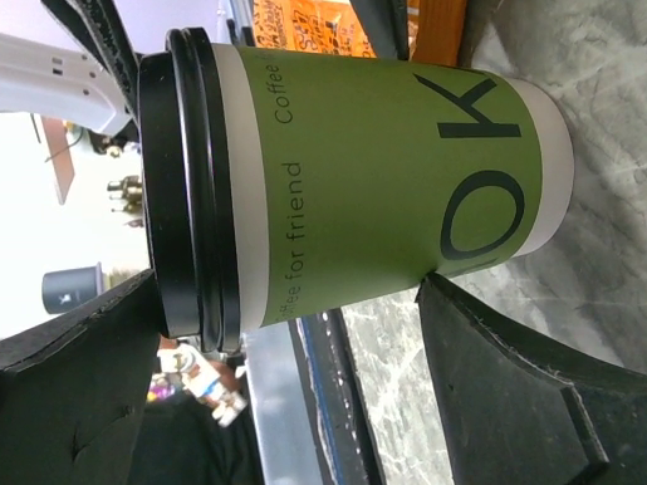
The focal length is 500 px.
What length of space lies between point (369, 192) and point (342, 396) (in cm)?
29.1

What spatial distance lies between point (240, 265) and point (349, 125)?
0.133ft

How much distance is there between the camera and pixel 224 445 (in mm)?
1048

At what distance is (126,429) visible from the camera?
0.12 meters

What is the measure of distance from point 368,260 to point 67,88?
399mm

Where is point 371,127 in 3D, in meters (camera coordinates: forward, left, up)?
(0.116, -0.011, 0.027)

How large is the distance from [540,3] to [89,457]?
0.17 m

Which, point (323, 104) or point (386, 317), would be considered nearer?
point (323, 104)

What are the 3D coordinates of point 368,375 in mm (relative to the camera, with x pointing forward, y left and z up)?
(325, -29, -86)

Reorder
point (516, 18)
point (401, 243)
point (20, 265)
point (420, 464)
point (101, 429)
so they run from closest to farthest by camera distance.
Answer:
point (101, 429) → point (401, 243) → point (516, 18) → point (420, 464) → point (20, 265)

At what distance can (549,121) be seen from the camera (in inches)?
5.59

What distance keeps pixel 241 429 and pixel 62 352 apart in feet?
3.54

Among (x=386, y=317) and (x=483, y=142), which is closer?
(x=483, y=142)

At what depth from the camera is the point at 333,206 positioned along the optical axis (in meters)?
0.11

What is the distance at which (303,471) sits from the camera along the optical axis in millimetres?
524

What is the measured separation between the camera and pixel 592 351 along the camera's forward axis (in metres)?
0.15

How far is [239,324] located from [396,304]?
16.7 centimetres

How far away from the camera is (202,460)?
100.4 cm

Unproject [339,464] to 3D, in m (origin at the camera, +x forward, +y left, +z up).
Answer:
(0.393, -0.013, -0.173)

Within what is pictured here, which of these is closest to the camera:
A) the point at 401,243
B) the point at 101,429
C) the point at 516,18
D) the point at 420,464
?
the point at 101,429

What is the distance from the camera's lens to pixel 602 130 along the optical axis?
5.27 inches

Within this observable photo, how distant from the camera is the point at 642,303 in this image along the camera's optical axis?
129 millimetres

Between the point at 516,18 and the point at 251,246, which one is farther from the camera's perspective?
the point at 516,18
